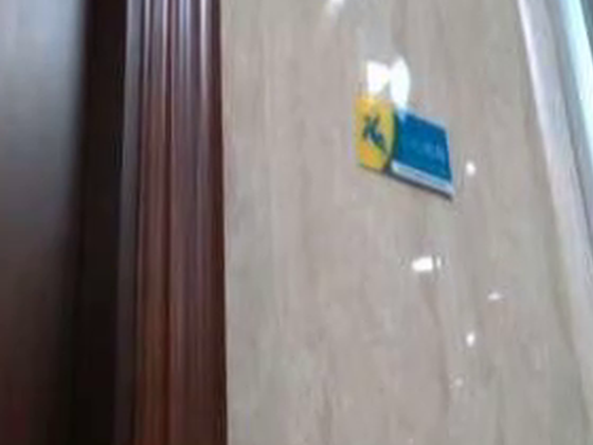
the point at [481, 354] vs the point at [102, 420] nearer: The point at [102, 420].
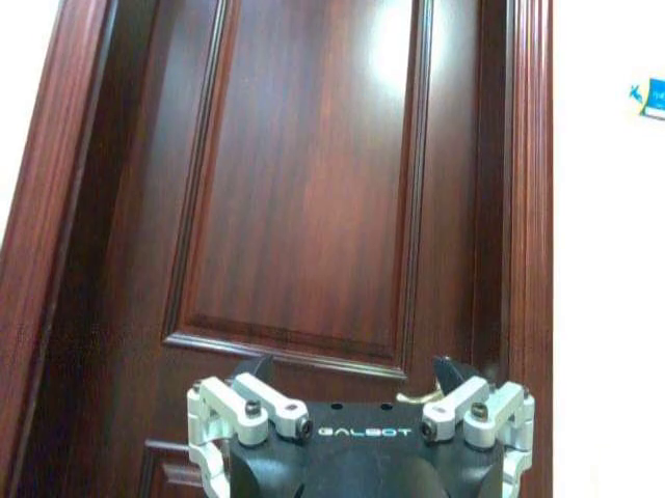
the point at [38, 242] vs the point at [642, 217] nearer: The point at [38, 242].
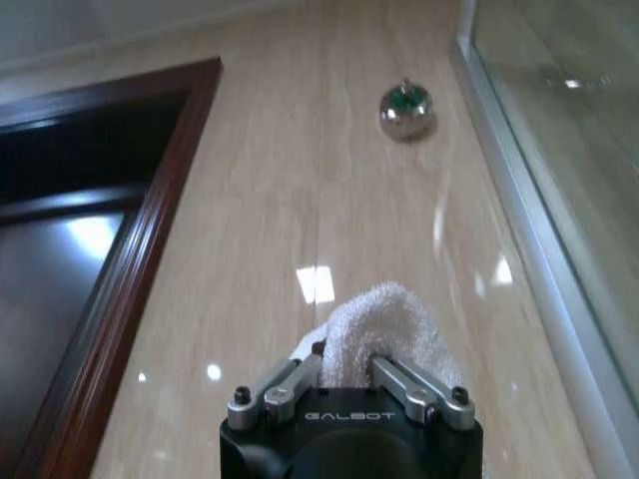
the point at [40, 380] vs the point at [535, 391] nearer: The point at [535, 391].
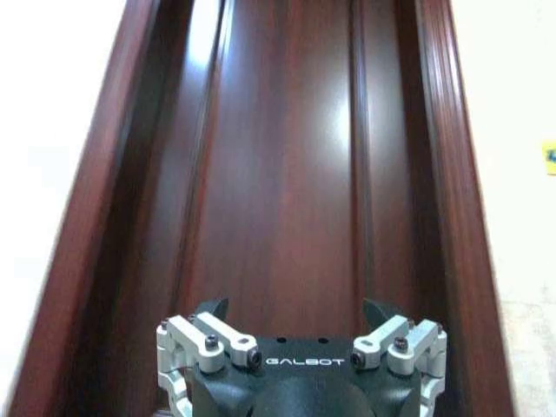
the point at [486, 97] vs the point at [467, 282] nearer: The point at [467, 282].
